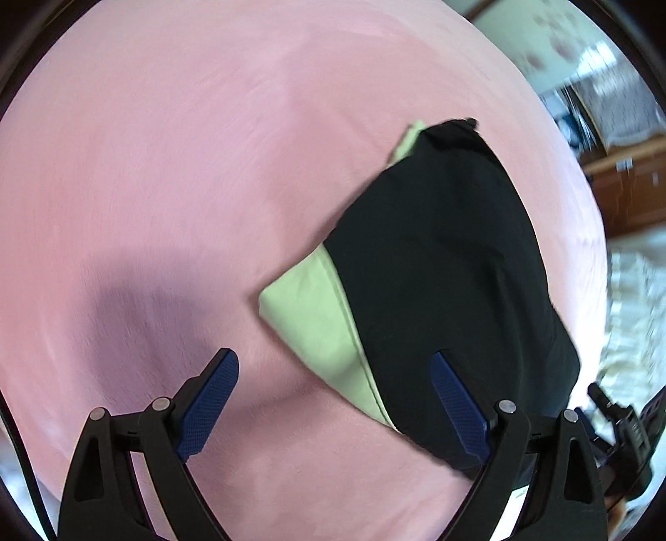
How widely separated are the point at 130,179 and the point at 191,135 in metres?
0.052

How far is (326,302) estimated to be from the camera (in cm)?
15.3

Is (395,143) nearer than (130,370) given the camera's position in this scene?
No

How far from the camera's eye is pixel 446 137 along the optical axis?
0.209 metres

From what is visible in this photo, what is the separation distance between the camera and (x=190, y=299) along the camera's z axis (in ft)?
0.423

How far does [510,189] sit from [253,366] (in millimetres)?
293

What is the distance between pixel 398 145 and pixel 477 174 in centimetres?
8.5

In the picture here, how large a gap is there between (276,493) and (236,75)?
1.064ft

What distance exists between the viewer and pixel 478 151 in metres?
0.208

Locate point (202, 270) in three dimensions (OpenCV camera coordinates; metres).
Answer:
(-0.074, -0.006, 0.133)

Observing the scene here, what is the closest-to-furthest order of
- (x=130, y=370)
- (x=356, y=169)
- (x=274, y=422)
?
1. (x=130, y=370)
2. (x=274, y=422)
3. (x=356, y=169)

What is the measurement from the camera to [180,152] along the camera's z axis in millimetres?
133

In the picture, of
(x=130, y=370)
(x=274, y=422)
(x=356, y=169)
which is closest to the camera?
(x=130, y=370)

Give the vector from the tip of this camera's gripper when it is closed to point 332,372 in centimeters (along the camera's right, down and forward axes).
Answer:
(0.0, 2.1, 2.0)

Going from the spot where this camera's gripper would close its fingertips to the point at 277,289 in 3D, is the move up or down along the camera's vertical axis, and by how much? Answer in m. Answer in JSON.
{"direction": "up", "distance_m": 0.030}

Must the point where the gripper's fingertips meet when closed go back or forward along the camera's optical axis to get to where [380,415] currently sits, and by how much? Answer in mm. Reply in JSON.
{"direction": "forward", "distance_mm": 28}

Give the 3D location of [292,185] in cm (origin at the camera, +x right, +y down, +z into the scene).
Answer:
(-2.7, -6.4, 16.1)

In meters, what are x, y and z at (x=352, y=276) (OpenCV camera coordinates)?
(0.013, -0.003, 0.161)

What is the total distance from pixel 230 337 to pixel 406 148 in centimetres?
20.8

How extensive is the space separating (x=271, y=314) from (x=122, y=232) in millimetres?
108

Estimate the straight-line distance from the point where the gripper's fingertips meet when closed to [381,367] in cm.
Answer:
4.8

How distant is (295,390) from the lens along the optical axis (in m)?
0.148

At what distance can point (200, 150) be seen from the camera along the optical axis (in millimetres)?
138

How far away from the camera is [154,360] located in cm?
11.6

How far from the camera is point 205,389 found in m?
0.076

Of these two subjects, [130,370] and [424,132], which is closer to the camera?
[130,370]

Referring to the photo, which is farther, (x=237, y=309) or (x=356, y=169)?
(x=356, y=169)
